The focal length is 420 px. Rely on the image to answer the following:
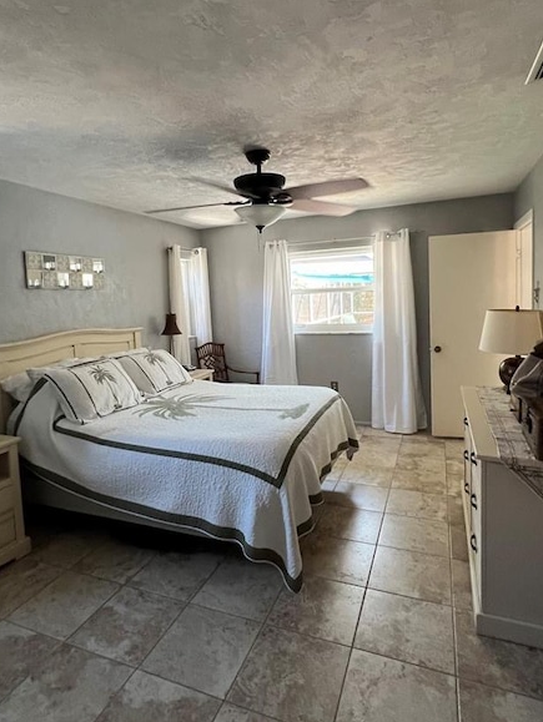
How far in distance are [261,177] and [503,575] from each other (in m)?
2.30

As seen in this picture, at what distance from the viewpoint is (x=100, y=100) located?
176 cm

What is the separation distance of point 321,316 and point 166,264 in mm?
1882

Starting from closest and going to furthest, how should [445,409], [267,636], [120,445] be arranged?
1. [267,636]
2. [120,445]
3. [445,409]

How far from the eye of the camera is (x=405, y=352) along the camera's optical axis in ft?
14.6

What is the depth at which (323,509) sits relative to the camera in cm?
307

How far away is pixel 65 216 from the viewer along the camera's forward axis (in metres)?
3.41

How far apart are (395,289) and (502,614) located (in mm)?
3098

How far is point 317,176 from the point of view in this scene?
10.1 ft

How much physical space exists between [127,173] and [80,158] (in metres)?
0.38

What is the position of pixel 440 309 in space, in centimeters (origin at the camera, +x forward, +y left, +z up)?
(414, -163, 52)

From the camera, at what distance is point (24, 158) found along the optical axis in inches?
97.3

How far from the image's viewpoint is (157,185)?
3.12 m

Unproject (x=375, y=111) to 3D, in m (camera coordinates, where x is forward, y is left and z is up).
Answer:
(2.02, -0.51, 1.25)

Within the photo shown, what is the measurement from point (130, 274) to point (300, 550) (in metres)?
3.05

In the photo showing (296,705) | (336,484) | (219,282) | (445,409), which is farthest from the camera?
(219,282)

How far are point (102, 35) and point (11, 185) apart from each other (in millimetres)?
2150

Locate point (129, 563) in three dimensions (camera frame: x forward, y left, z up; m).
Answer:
(2.51, 0.83, -1.15)

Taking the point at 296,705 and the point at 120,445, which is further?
the point at 120,445

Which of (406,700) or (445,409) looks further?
(445,409)

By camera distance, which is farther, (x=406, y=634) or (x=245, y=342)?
(x=245, y=342)

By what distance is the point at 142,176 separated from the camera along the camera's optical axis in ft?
9.50

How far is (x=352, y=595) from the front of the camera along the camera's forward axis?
2.23 m
